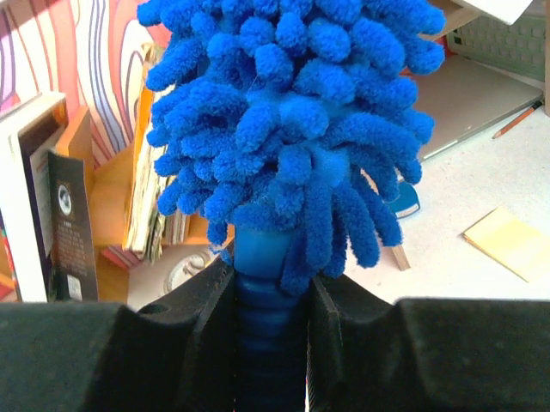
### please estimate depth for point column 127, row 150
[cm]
55.1 centimeters

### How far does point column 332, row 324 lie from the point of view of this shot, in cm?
6.8 centimeters

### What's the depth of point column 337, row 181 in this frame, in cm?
9.4 centimeters

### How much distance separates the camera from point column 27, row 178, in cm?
34.0 centimeters

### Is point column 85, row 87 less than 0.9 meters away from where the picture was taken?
Yes

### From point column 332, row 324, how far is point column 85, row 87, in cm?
60.1 centimeters

